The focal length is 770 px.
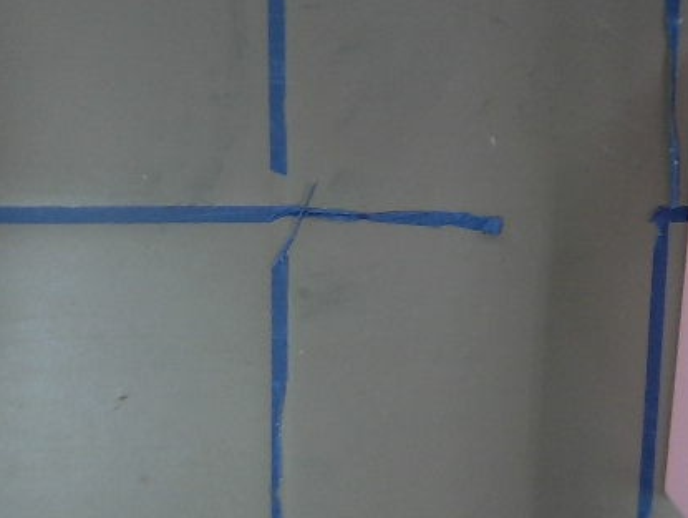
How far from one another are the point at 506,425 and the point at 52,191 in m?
0.304

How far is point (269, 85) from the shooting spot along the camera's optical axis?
44.8 cm

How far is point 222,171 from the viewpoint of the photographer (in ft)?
1.485

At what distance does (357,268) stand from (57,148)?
184mm

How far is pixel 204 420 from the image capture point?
1.538ft

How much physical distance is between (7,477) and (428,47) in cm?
35.5

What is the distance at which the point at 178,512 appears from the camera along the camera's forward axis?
1.557 ft

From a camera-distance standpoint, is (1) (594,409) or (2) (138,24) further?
(1) (594,409)

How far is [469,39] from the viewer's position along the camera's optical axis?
17.65 inches

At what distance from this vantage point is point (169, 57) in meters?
0.445

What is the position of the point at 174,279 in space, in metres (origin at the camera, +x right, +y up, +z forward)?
(-0.099, -0.012, 0.459)

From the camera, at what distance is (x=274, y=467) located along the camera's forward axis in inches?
18.64

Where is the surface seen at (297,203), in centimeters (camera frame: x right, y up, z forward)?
(-2.7, 3.3, 45.6)

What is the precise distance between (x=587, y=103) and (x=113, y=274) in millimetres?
298

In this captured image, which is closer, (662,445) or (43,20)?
(43,20)

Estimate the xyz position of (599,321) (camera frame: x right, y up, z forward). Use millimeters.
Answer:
(159, -39, 470)

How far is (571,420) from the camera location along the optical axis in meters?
0.476

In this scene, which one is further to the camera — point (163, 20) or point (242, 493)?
point (242, 493)

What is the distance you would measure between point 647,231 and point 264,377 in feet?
0.823

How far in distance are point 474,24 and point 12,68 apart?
26.3 centimetres

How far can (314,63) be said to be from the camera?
1.468 ft
